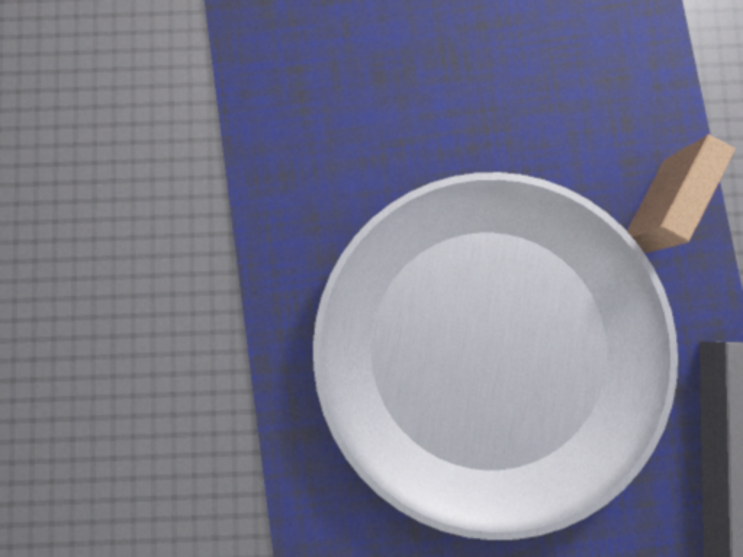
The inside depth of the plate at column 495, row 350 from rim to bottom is 1.6 cm.
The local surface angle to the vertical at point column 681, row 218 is 90 degrees.
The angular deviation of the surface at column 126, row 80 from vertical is 90 degrees.
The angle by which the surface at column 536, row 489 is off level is 27 degrees.
